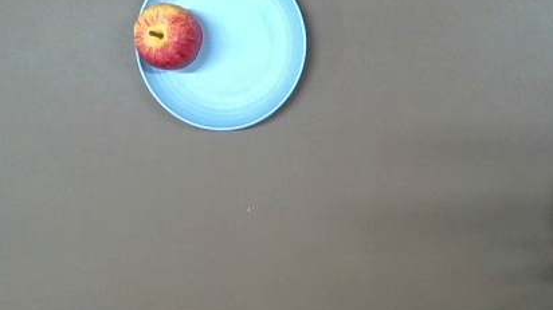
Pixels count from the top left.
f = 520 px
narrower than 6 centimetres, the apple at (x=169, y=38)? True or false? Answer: false
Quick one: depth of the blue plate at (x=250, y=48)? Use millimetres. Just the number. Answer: 617
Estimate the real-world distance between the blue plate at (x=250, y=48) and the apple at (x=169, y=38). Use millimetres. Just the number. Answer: 98
